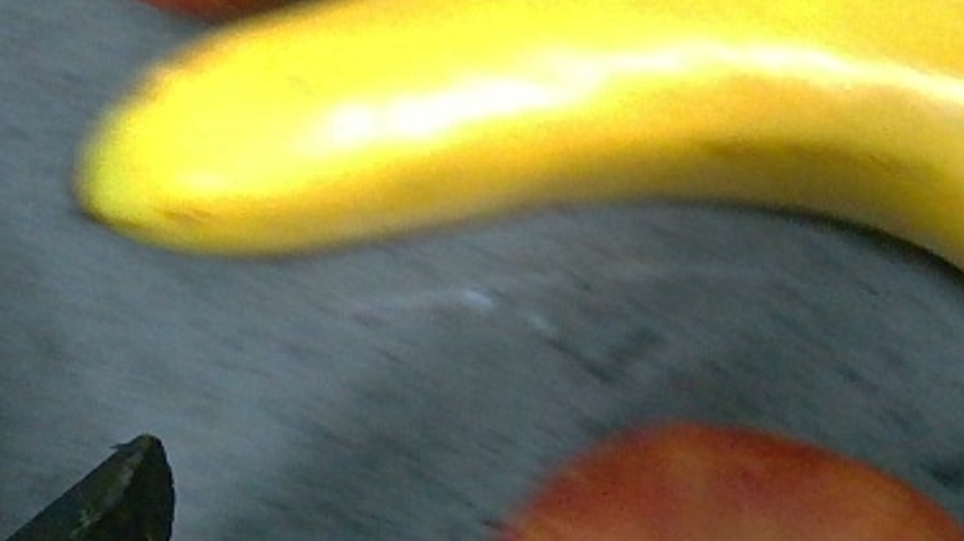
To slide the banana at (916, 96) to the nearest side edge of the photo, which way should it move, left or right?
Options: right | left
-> right
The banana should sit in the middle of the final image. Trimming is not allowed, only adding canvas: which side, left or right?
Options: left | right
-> right
